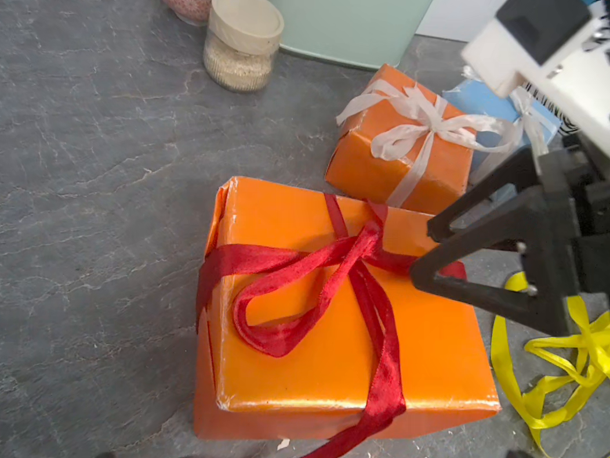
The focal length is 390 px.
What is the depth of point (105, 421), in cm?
26.2
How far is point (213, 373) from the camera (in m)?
0.198
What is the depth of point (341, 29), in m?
0.497
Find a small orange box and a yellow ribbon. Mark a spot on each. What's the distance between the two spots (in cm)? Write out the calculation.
Small orange box: at (359, 166), depth ≈ 40.3 cm
Yellow ribbon: at (591, 345), depth ≈ 43.8 cm
Offset in the image plane ≈ 32.3 cm
Depth offset = 43.8 − 40.3 = 3.5 cm
Straight-line distance = √(offset in the image plane² + depth offset²) = √(32.3² + 3.5²) = 32.5 cm
